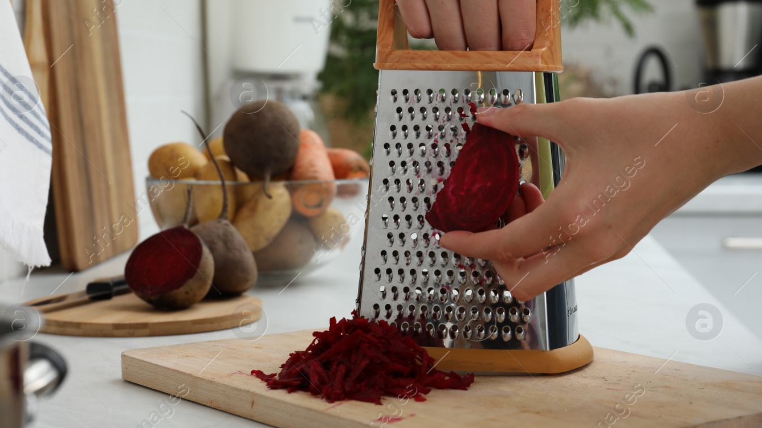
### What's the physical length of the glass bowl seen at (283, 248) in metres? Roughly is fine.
~0.19 m

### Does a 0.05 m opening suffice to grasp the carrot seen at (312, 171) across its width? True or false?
true

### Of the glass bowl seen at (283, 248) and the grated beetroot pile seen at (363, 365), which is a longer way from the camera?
the glass bowl

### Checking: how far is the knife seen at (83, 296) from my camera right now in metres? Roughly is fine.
~1.02 m

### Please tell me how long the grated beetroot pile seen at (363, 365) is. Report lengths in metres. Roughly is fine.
~0.13 m

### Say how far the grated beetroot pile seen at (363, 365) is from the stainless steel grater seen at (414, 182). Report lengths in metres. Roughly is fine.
~0.14 m

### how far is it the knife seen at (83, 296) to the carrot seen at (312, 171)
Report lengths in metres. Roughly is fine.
~0.23 m

